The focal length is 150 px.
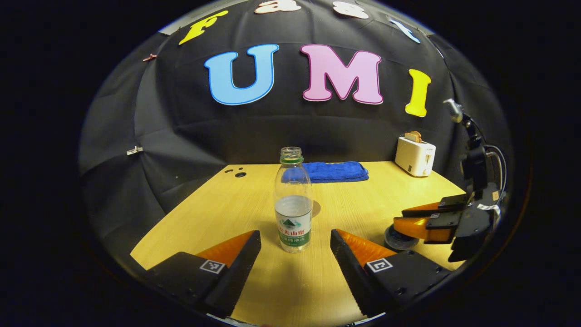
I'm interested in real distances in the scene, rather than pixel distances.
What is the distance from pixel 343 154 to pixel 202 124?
706 millimetres

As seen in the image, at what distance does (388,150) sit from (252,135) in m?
0.693

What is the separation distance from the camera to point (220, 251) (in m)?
0.098

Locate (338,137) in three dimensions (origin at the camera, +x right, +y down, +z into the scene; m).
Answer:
(0.213, -0.145, 0.616)

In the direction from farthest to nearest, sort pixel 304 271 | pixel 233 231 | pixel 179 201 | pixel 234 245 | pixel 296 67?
pixel 179 201
pixel 296 67
pixel 233 231
pixel 304 271
pixel 234 245

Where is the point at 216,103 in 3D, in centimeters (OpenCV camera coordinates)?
(-33.3, -31.4, 53.0)

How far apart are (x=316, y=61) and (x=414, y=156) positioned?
61.7 centimetres

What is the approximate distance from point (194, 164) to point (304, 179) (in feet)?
2.304

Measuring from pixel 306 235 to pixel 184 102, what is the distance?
2.609 ft

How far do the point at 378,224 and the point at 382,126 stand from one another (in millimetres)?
516

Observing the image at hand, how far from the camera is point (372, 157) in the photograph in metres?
0.671

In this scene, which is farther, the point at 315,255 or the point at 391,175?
the point at 391,175

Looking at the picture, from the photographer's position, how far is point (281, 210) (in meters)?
0.216

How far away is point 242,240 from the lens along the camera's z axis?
4.89 inches

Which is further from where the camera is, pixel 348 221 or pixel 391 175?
pixel 391 175

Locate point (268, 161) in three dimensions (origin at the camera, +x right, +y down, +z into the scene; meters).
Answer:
(-0.109, -0.025, 0.706)

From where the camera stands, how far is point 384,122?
0.558 metres

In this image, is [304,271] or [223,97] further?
[223,97]

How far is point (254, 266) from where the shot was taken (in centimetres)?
22.1

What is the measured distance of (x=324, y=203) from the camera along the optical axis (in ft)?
1.370

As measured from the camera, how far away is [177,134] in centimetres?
57.3

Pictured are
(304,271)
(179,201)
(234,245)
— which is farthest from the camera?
(179,201)

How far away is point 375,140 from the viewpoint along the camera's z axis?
614 mm
